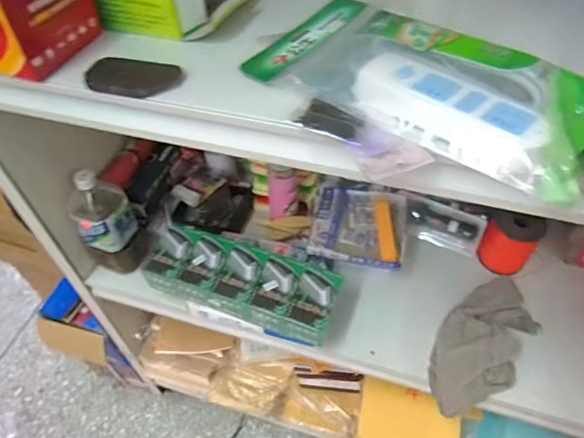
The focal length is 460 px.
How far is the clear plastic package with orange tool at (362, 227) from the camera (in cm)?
82.5
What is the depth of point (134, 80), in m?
0.47
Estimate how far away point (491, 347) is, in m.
0.69
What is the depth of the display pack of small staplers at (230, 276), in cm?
77.4
